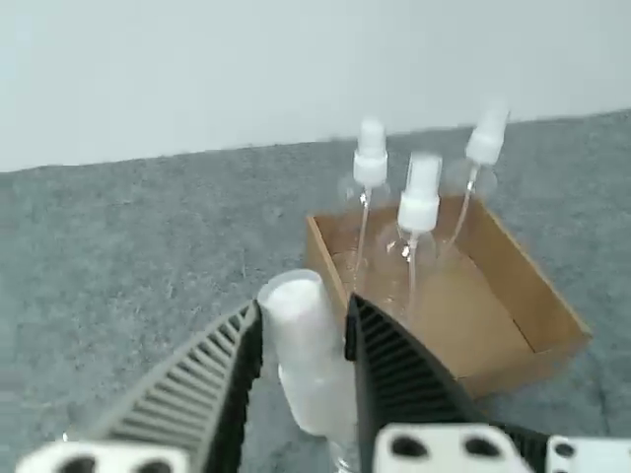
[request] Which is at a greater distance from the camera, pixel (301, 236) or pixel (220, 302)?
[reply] pixel (301, 236)
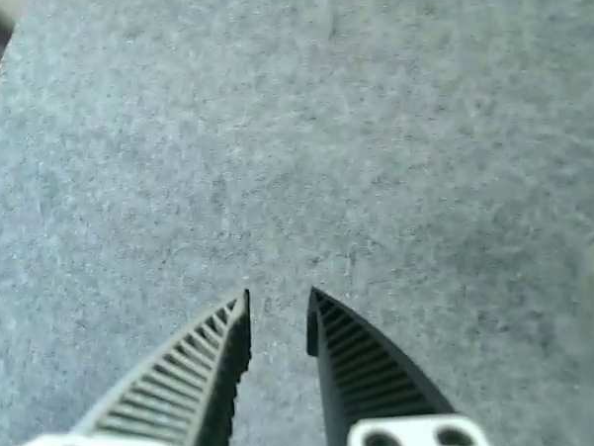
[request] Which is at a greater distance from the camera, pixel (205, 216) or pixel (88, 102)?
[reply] pixel (88, 102)
